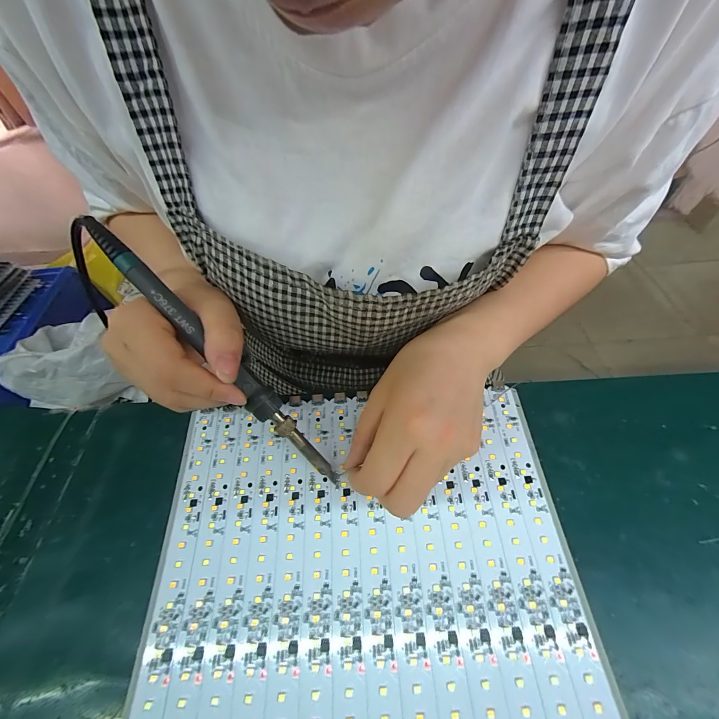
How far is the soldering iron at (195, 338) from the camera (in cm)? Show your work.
Edges: (74, 221), (337, 483)
Actual size across the line of sight ≈ 22.0 cm
Size in the image = √((337 − 74)² + (483 − 221)²) = 371 px
Focal length ≈ 300 px
Depth = focal length × actual size ÷ size in the image = 300 × 22.0 ÷ 371 = 17.8 cm
